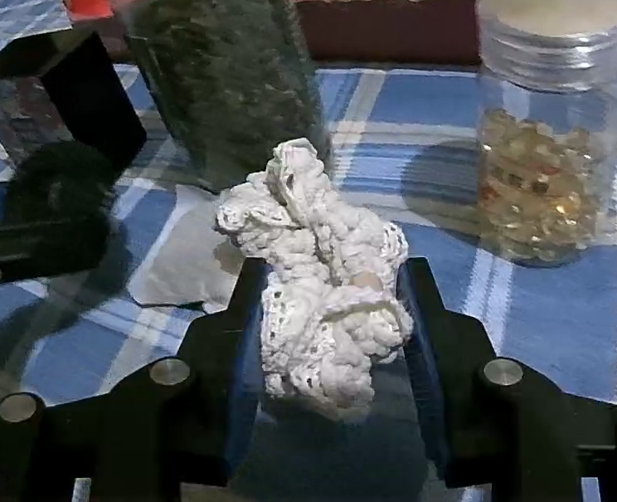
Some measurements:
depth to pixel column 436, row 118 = 20.1 cm.
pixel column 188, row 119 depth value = 15.7 cm.
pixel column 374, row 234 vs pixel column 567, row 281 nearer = Pixel column 374, row 234.
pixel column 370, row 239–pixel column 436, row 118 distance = 10.3 cm.
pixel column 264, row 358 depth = 10.7 cm.
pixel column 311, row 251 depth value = 12.1 cm.
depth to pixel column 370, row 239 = 12.0 cm.
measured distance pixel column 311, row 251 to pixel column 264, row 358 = 2.9 cm.
